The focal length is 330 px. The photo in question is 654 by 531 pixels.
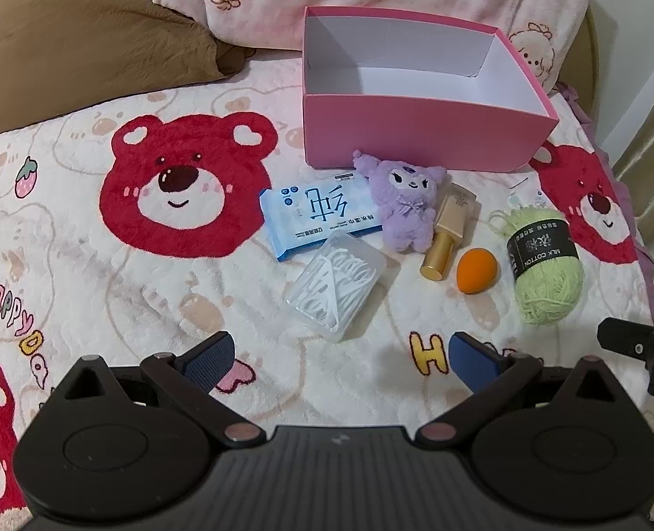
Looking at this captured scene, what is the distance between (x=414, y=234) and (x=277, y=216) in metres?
0.135

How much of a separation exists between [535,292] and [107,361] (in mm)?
410

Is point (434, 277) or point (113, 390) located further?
point (434, 277)

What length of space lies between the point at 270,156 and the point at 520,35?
1.421 ft

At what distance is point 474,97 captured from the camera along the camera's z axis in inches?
16.97

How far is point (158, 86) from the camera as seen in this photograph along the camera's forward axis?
0.404 meters

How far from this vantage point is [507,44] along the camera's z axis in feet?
1.123

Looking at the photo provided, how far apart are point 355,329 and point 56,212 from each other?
1.322 feet

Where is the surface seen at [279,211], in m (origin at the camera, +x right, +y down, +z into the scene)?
(-0.048, -0.054, 0.330)

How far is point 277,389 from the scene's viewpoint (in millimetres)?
269

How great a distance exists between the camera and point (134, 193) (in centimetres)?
34.8

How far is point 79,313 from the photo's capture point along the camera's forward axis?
0.917 ft

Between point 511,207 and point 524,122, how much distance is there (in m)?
0.110

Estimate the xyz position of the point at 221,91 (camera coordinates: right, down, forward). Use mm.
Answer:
(-152, -245, 414)

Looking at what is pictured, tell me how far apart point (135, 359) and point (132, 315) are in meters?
0.043

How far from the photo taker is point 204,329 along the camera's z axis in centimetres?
29.1

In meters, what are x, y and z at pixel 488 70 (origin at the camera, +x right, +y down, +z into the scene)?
(0.244, -0.299, 0.407)

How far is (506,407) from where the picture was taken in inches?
2.61

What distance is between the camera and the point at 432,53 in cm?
41.0

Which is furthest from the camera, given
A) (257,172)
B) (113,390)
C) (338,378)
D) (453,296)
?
(257,172)

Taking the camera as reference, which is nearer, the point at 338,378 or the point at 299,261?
the point at 338,378

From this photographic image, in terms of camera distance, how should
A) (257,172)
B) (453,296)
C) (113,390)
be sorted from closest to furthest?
1. (113,390)
2. (453,296)
3. (257,172)

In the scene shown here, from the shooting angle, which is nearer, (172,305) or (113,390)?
(113,390)
